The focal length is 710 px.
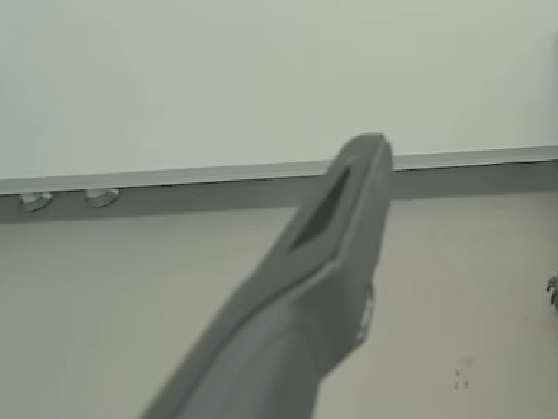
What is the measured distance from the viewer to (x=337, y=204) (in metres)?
0.10

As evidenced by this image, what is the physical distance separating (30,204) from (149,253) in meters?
0.22

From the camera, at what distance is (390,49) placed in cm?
71.7

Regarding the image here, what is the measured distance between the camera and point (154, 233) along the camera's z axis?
0.93 meters

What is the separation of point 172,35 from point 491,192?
15.45 inches

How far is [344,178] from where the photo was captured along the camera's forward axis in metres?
0.10

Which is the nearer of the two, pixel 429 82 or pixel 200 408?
pixel 200 408

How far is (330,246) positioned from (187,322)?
0.72 metres

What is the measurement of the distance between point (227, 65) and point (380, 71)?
0.523 feet

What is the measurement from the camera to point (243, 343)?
8.3cm

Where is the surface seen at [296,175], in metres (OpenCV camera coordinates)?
(0.020, -0.038, 0.848)

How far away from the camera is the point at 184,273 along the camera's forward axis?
2.806ft

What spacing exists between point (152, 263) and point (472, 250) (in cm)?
36.1

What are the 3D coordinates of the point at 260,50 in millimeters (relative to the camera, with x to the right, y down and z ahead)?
(-20, -163, 753)

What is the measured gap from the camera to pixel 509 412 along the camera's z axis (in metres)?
0.60

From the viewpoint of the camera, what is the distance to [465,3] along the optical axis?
2.177ft

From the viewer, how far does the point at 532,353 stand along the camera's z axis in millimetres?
641

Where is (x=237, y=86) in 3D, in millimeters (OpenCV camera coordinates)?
(-43, -130, 787)
